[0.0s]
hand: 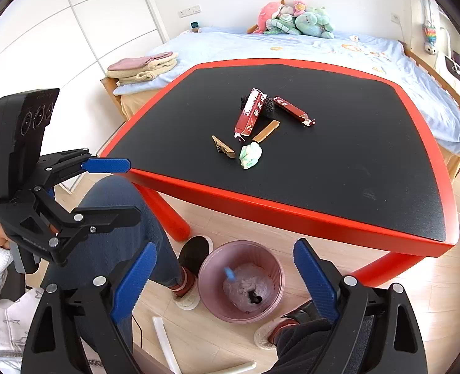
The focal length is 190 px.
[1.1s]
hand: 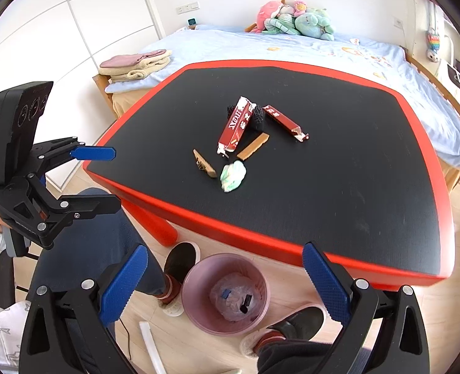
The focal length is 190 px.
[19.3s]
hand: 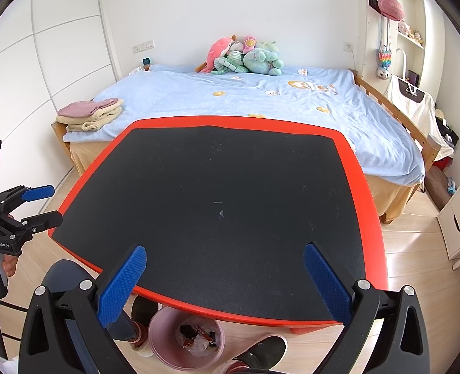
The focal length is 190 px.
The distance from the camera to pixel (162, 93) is 40 inches.
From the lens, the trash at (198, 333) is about 20 inches away.
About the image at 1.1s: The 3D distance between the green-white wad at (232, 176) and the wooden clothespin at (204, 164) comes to 2 inches.
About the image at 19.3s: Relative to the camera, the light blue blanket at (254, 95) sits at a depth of 34 inches.
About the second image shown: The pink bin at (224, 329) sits 14 inches from the camera.
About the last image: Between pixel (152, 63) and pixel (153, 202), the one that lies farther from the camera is pixel (152, 63).
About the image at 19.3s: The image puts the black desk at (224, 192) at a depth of 14 inches.
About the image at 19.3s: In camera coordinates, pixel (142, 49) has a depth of 54 inches.
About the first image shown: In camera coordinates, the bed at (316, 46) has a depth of 29 inches.
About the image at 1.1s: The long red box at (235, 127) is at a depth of 10 inches.
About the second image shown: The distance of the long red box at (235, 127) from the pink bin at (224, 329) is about 17 inches.
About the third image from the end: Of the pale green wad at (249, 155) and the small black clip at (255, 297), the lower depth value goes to the pale green wad.
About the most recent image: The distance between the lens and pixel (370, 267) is 9 inches.
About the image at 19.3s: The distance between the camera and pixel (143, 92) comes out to 39 inches.
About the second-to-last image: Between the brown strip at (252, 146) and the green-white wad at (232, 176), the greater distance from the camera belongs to the brown strip.
